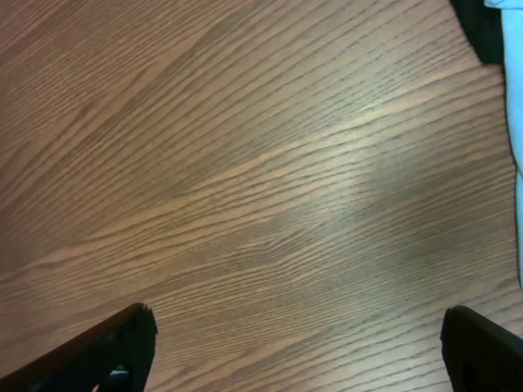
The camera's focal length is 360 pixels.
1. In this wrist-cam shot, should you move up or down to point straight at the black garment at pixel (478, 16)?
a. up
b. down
a
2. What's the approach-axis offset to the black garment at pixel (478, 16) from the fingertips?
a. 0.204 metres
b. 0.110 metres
a
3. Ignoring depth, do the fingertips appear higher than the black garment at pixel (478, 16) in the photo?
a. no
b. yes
a
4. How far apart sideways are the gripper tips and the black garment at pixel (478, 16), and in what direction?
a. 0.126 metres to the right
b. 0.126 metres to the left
a
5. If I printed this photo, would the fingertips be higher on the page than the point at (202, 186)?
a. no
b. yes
a
